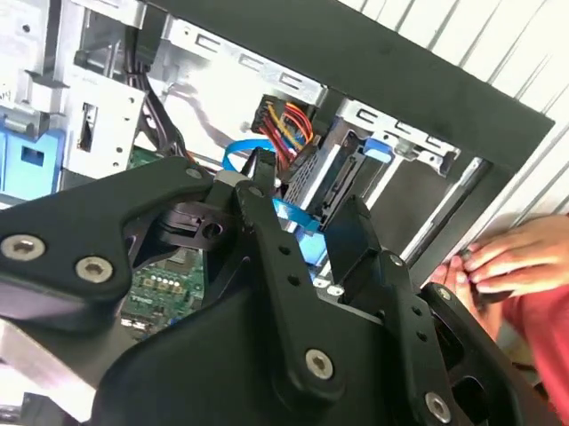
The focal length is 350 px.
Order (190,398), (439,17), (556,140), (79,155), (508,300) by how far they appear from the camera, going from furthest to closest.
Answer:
(508,300) → (556,140) → (439,17) → (79,155) → (190,398)

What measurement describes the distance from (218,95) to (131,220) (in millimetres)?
293

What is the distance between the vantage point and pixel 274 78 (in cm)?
18.1

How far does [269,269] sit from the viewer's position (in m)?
0.079

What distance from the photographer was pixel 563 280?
16.41 inches

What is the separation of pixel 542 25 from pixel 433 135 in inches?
10.22

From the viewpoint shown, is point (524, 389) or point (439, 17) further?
point (439, 17)

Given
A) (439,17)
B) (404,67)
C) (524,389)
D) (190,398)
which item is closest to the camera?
(190,398)

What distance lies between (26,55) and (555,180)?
53.5cm

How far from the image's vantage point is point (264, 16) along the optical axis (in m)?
0.163

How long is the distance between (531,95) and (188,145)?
36.9 centimetres

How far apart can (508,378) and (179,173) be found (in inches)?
4.11

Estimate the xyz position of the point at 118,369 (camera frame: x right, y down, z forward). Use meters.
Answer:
(-0.026, 0.025, 0.054)

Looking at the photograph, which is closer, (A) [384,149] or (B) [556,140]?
(A) [384,149]

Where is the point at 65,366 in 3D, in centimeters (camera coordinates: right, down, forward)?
(-3.6, 2.6, 5.8)

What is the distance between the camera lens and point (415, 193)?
0.287 meters

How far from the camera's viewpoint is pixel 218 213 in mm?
111

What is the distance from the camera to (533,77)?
14.35 inches

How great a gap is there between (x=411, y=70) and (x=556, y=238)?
37.4 centimetres

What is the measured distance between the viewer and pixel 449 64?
0.179 m

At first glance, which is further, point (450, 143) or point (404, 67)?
point (450, 143)

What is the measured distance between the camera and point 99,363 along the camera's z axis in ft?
0.198

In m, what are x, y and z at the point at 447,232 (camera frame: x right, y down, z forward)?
(0.111, 0.014, 0.237)
